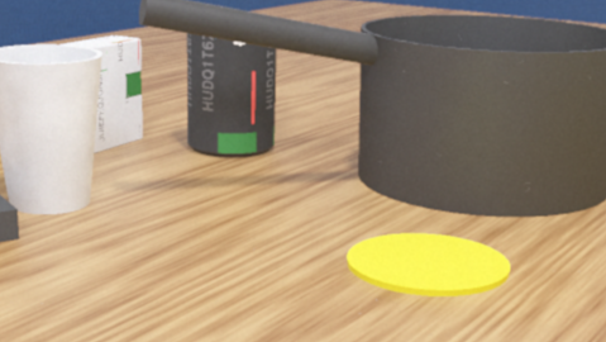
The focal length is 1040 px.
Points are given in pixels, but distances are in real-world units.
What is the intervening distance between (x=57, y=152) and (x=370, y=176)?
232mm

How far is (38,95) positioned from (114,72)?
199 millimetres

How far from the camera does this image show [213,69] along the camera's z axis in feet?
2.75

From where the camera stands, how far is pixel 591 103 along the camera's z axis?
72.1 cm

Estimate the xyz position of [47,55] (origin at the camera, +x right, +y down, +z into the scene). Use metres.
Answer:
(-0.180, -0.081, 0.737)

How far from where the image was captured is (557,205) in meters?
0.73

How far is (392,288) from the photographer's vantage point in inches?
23.13

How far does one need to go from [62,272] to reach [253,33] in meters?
0.22

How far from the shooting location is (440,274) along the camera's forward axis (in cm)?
60.4

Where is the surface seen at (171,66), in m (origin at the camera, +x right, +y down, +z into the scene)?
(-0.159, -0.126, 1.270)

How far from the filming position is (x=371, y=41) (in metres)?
0.75

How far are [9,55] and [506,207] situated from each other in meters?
0.36

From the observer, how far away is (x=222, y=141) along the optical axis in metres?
0.85

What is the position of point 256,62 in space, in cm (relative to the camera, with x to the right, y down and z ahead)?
(-3.8, -8.7, 84.3)

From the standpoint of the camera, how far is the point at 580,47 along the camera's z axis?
0.85 meters

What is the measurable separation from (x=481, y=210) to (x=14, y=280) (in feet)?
1.05

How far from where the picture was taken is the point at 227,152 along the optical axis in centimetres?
85.5
